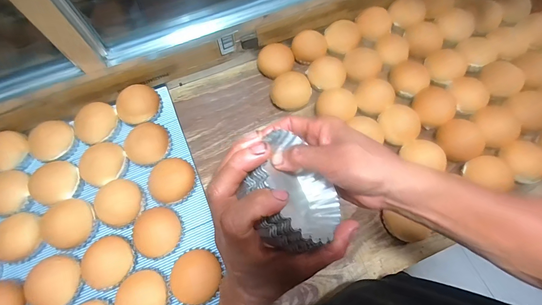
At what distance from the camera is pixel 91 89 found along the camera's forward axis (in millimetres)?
637

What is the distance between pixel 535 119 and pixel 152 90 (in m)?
0.872

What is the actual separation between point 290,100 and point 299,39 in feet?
0.570

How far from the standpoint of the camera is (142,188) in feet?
1.986

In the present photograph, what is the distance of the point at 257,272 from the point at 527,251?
0.772 feet

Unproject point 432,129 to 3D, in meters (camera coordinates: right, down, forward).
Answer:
(0.378, -0.053, 0.663)

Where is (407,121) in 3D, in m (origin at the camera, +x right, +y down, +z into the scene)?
(0.309, -0.070, 0.639)

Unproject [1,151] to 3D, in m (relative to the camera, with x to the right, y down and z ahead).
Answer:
(-0.580, -0.001, 0.609)

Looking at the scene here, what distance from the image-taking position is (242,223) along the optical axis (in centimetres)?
18.5

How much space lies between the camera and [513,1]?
71.3 centimetres

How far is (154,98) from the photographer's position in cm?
64.9

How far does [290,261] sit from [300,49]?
2.014 feet

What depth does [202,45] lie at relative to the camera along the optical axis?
66.3 centimetres

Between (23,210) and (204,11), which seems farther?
(204,11)

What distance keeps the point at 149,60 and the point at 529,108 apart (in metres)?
0.878

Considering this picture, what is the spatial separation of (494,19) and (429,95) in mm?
293

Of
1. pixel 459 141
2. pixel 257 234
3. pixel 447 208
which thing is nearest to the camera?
pixel 257 234

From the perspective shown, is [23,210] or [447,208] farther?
[23,210]

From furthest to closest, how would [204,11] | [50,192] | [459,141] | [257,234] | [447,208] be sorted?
[204,11], [459,141], [50,192], [447,208], [257,234]

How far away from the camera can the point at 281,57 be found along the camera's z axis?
28.01 inches

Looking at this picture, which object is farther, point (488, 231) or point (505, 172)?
point (505, 172)

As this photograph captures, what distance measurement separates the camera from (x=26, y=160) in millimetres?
635

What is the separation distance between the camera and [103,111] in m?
0.624
